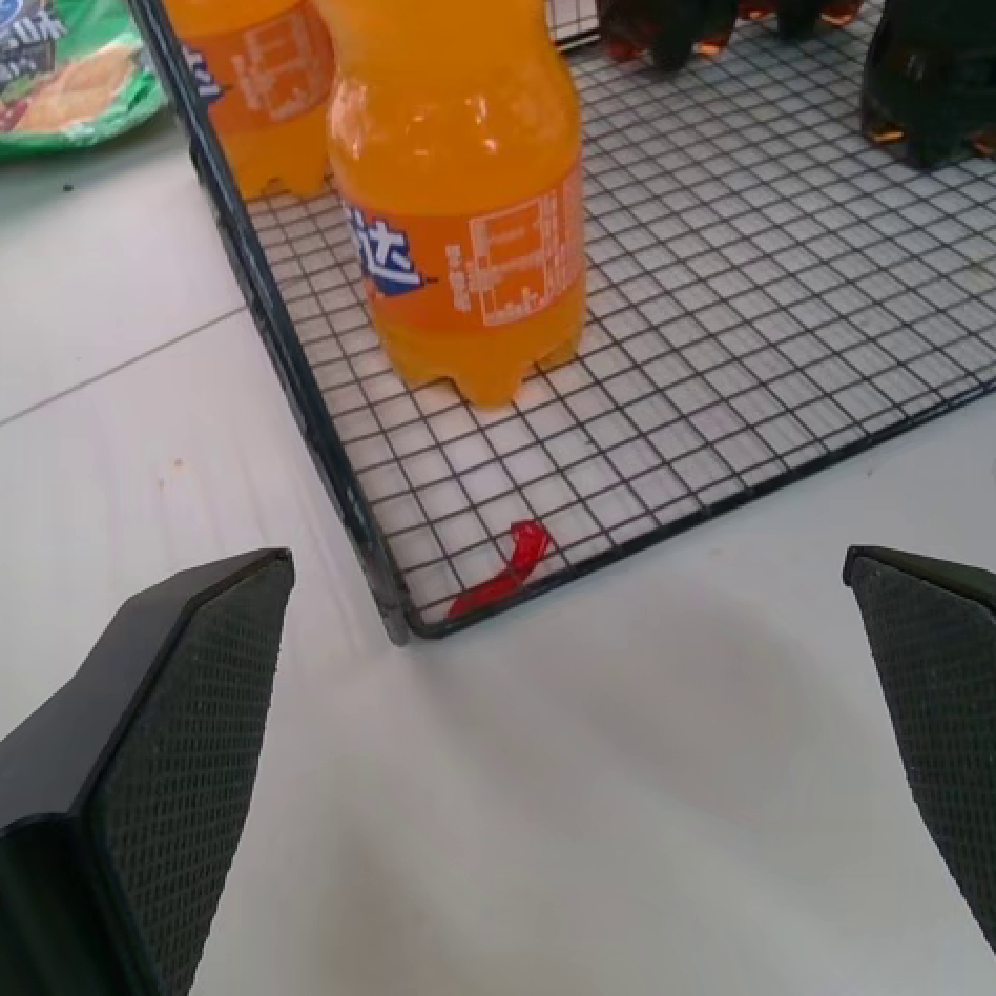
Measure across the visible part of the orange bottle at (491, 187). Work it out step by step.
True size ≈ 5.7 cm
Edges: (344, 203), (581, 178)
Size in pixels = sqrt((581 - 344)^2 + (203 - 178)^2) = 238 px
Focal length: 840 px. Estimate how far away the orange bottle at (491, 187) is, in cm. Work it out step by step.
Distance from the camera = focal length * true size / size in pixels = 840 * 5.7 / 238 = 20.1 cm
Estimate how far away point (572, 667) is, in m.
0.189
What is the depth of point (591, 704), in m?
0.183
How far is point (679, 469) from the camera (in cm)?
22.3
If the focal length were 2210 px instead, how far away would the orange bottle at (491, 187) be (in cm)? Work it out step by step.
Distance from the camera = focal length * true size / size in pixels = 2210 * 5.7 / 238 = 52.9 cm
